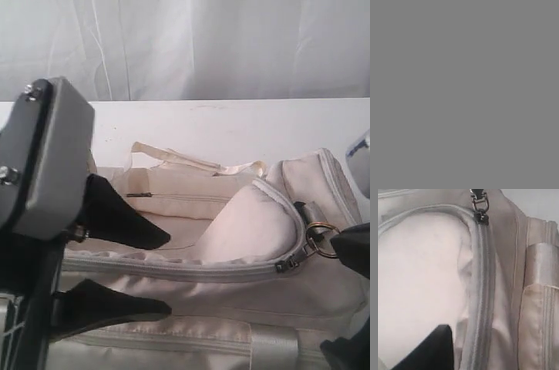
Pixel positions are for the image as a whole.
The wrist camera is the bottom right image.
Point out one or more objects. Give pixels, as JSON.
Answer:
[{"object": "shiny webbing handle", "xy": [553, 269]}, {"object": "grey zipper", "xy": [480, 316]}]

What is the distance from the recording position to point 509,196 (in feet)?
1.494

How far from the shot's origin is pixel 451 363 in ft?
0.375

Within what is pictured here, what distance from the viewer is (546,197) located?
429 mm

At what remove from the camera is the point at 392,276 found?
0.754 feet

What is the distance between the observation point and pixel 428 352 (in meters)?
0.095
